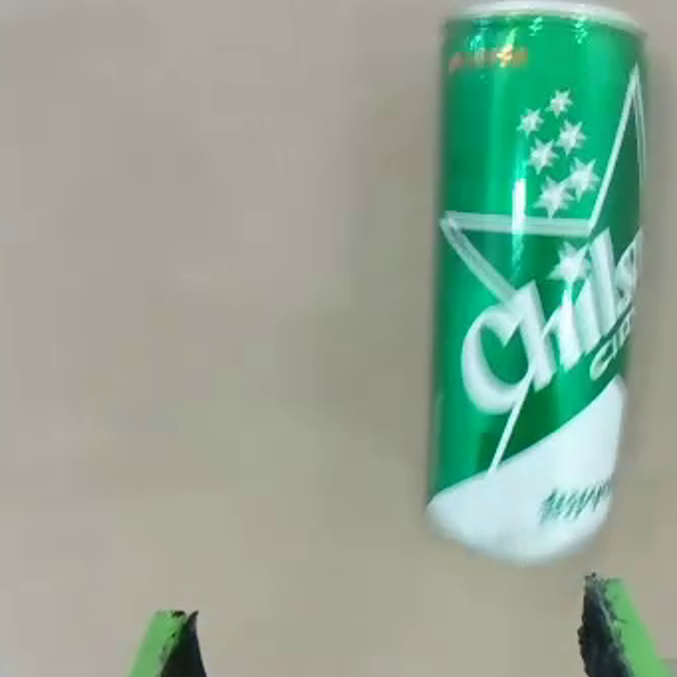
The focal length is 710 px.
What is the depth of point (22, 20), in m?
0.23
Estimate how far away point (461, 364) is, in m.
0.17
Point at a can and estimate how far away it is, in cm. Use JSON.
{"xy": [541, 237], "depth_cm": 15.2}
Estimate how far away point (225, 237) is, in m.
0.23
